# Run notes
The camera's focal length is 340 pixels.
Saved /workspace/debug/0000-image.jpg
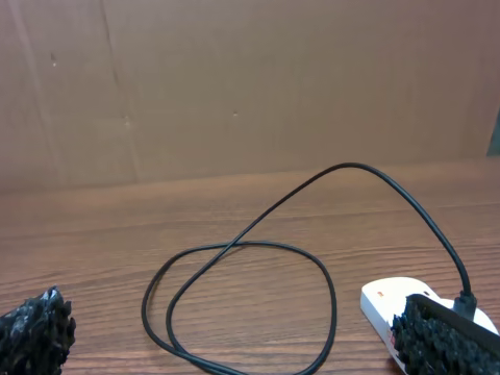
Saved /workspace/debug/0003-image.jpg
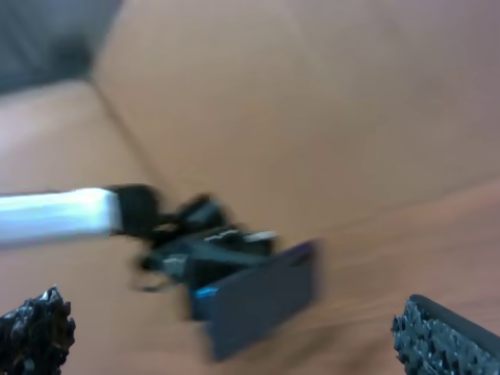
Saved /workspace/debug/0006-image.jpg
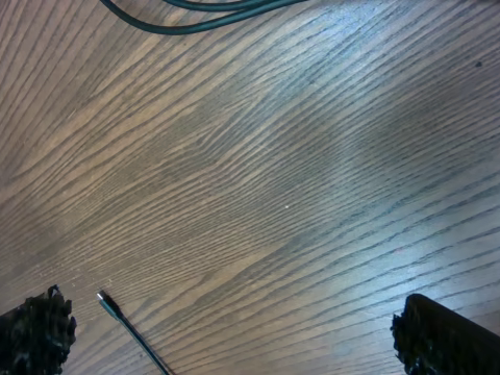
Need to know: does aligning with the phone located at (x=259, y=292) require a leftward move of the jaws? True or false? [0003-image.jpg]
False
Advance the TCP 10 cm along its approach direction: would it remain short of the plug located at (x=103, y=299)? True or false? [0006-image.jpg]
True
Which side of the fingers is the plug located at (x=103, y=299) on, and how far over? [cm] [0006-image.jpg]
Looks like 13.3 cm left.
